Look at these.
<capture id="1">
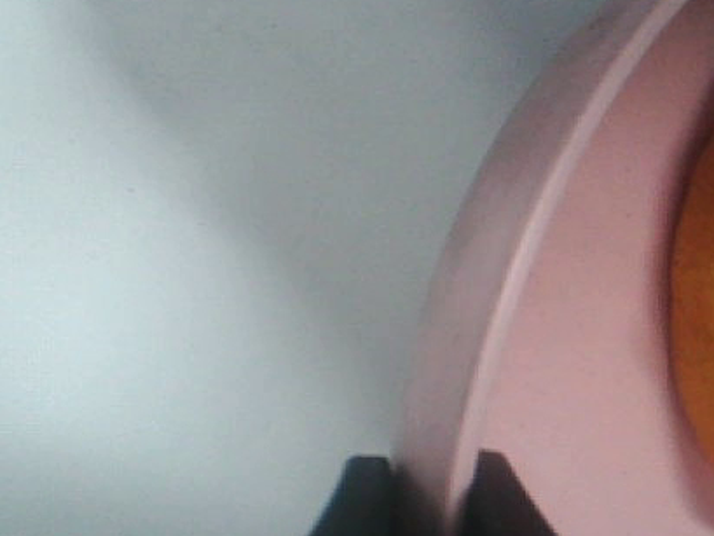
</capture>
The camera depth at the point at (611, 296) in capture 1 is 15.7 cm.
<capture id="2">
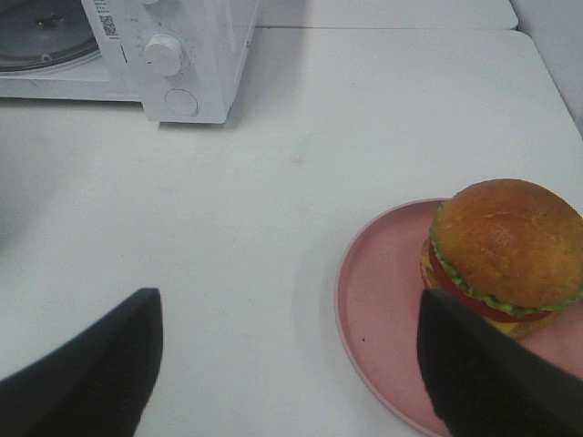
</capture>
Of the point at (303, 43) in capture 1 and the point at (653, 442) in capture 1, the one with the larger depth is the point at (303, 43) in capture 1.
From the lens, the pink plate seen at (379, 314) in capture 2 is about 37.8 cm away.
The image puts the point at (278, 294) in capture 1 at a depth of 25.3 cm.
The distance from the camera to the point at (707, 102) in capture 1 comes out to 16.2 cm.
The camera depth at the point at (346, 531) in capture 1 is 9.3 cm.
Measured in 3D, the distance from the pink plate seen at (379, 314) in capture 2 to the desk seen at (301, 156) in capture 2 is 20.6 cm.
